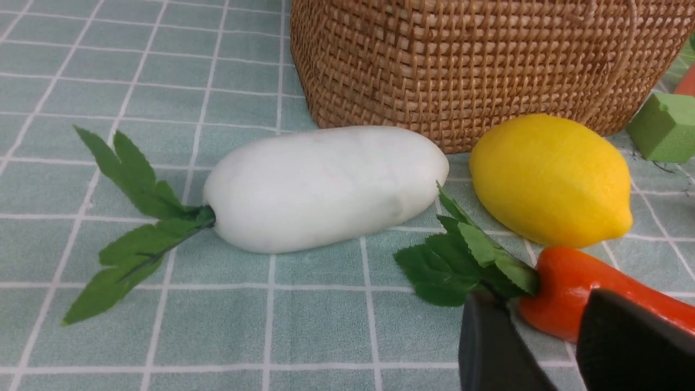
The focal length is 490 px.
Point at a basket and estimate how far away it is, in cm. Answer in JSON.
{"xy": [461, 65], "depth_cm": 27.5}
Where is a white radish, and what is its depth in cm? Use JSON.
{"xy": [325, 187], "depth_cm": 22.8}
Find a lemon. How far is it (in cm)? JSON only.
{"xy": [551, 180], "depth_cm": 24.6}
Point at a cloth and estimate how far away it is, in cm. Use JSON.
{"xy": [136, 71], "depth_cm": 33.7}
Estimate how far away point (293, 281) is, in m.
0.237
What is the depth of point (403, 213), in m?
0.255
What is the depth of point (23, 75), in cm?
31.6
